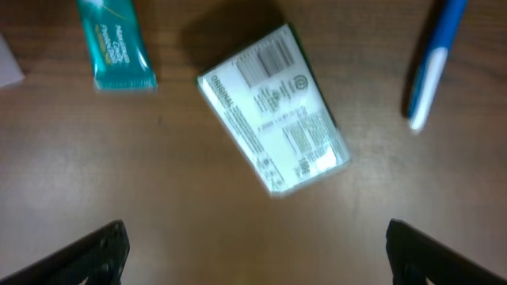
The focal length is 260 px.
Suppose the toothpaste tube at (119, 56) is dragged straight away from the packet at (259, 88). Which way does it move in the camera's view, right or left?
Left
In the camera image, which side of the toothpaste tube, left or right, is the one farther from the gripper?
Left
